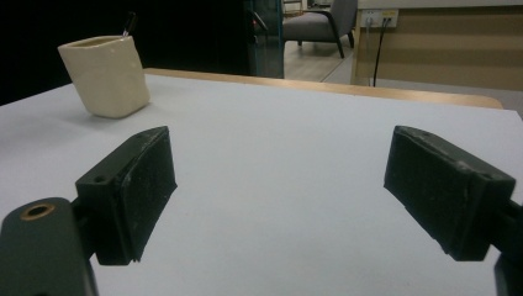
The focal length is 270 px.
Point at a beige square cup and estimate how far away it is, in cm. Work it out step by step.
Location: (100, 58)
Opposite edges: (75, 86), (141, 64)
Size in pixels = √((141 - 75)² + (86 - 64)²) = 70 px
Physical size ≈ 9.9 cm
Distance from the camera = focal length · physical size / size in pixels = 270 · 9.9 / 70 = 38.2 cm
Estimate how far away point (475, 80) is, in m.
1.30
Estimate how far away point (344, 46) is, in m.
3.64
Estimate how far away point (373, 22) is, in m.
1.38
